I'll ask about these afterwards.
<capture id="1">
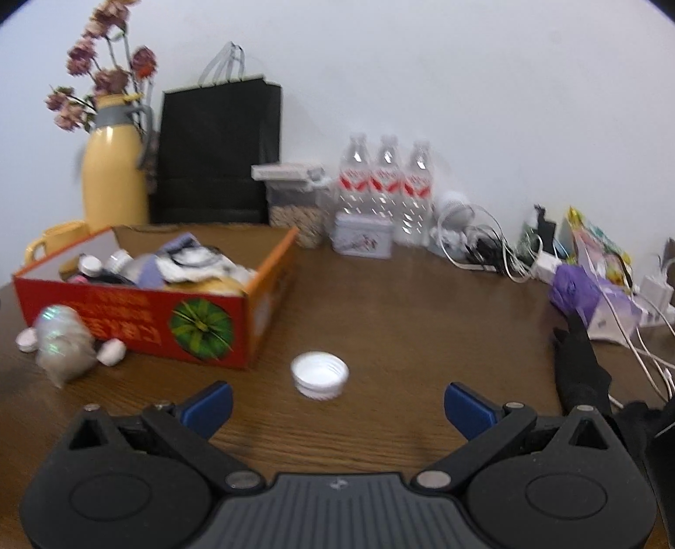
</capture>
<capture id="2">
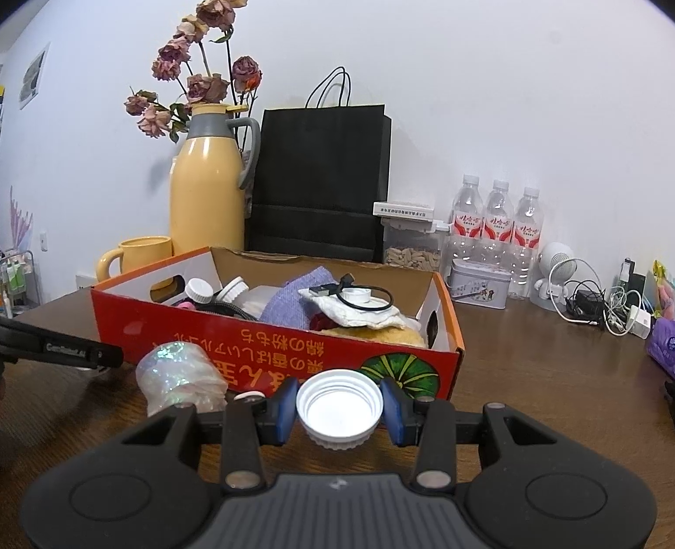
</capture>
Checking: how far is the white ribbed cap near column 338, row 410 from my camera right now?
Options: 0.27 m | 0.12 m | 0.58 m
0.12 m
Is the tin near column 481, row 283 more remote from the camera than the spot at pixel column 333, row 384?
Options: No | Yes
Yes
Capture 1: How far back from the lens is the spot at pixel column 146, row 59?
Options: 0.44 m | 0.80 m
0.44 m
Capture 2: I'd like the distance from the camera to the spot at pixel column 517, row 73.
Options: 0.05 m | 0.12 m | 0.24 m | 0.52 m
0.52 m
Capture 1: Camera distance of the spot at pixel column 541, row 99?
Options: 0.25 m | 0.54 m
0.54 m
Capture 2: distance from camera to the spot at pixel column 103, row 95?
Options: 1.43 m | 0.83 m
0.83 m
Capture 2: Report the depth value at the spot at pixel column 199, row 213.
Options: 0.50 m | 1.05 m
0.50 m
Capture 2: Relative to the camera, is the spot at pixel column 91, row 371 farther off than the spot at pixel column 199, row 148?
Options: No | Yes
No
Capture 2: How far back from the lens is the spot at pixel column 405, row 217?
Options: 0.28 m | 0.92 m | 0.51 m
0.51 m
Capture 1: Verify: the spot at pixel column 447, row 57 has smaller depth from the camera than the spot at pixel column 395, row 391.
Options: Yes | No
No
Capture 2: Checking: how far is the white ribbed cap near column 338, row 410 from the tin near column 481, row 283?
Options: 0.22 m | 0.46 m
0.46 m
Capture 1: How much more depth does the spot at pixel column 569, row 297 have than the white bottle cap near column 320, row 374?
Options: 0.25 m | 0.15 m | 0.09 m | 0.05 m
0.15 m
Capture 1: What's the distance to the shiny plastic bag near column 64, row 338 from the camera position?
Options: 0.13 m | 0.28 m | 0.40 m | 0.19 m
0.19 m
